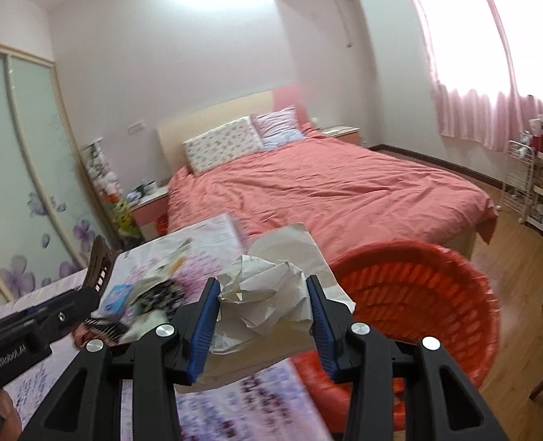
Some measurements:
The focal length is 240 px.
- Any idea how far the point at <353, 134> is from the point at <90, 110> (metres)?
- 2.649m.
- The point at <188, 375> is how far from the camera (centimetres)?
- 5.8cm.
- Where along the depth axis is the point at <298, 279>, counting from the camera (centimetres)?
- 10.7cm.
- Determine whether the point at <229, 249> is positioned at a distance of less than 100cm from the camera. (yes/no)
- Yes.
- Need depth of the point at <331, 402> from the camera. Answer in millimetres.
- 175mm.
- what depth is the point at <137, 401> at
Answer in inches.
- 1.6in.
